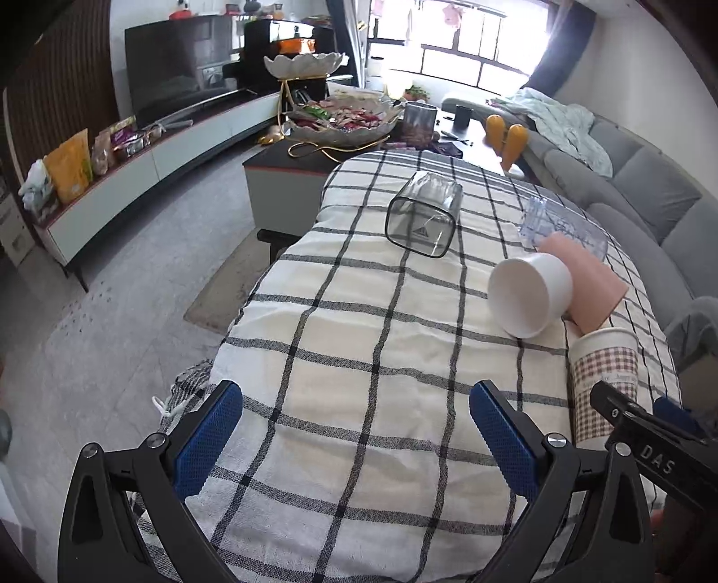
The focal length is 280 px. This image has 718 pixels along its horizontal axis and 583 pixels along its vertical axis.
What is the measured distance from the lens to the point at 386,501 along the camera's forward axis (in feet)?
0.44

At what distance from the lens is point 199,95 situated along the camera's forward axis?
125.5 cm

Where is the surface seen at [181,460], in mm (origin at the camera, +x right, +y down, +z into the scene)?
(-48, 43, 56)

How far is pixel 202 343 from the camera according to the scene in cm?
72.3

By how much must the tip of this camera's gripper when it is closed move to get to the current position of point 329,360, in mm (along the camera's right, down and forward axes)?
(-19, 5, 62)

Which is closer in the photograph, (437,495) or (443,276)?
(437,495)

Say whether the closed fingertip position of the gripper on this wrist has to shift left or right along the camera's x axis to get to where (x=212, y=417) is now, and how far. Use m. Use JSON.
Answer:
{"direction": "left", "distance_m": 0.048}

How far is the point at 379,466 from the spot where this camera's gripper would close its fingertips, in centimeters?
6.8

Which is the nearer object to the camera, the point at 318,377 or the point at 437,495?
the point at 437,495

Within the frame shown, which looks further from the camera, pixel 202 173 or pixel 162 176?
pixel 202 173

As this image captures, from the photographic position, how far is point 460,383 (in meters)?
0.19

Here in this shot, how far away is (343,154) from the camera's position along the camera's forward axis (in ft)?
1.88

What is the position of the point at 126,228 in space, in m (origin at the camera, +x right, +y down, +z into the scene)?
(-1.259, -0.416, 1.077)

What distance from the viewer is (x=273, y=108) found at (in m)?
1.70

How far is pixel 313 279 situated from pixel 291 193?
48.1cm

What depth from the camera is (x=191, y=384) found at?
17.8cm

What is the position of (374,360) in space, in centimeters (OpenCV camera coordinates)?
(1.3, 4.0, 19.5)

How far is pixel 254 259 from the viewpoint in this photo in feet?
3.12

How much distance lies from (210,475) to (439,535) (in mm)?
146

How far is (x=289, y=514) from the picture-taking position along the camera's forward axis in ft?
0.41

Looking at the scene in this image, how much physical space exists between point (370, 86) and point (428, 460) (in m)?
4.91

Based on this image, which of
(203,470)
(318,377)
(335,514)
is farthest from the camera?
(318,377)

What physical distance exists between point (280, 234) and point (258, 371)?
2.107 feet

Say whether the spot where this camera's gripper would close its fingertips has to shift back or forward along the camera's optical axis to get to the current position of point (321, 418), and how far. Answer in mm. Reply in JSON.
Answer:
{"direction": "forward", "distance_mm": 35}

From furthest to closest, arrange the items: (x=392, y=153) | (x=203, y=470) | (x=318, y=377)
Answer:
(x=392, y=153) → (x=318, y=377) → (x=203, y=470)

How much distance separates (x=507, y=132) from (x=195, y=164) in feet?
5.56

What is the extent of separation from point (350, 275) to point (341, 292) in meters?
0.02
